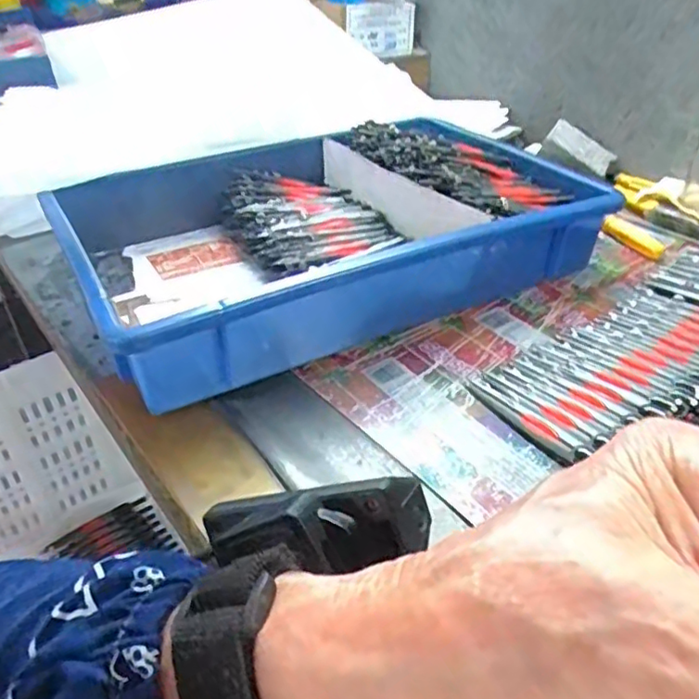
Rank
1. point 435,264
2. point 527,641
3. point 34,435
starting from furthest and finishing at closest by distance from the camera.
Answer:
point 34,435 > point 435,264 > point 527,641

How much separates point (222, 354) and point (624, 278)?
36.3 cm

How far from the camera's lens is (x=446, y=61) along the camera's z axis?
0.843 m

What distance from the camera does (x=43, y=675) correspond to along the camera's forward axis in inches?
5.93

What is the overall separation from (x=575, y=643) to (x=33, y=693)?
13.1 centimetres

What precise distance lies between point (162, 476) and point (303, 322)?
0.445 feet

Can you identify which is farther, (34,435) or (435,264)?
(34,435)

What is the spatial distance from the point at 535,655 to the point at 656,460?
0.048 metres

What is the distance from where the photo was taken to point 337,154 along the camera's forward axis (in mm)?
589

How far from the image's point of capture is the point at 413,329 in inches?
18.43

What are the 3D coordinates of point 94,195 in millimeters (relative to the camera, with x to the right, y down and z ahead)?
(-209, -126, 498)

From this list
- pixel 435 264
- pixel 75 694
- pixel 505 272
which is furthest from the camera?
pixel 505 272

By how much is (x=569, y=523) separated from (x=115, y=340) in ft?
0.936

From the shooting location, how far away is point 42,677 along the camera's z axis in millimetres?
151

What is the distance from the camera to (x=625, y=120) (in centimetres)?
67.4

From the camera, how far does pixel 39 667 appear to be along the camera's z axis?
0.152 m

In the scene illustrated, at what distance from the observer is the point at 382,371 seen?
435 millimetres

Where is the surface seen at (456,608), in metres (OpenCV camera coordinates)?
(0.019, 0.046, 0.108)

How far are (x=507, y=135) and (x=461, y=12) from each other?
18.2 cm

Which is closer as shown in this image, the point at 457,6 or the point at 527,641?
the point at 527,641

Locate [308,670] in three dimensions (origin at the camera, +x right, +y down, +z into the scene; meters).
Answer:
(-0.008, 0.063, 0.120)

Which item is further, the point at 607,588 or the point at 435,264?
the point at 435,264

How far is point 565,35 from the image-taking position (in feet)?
2.266
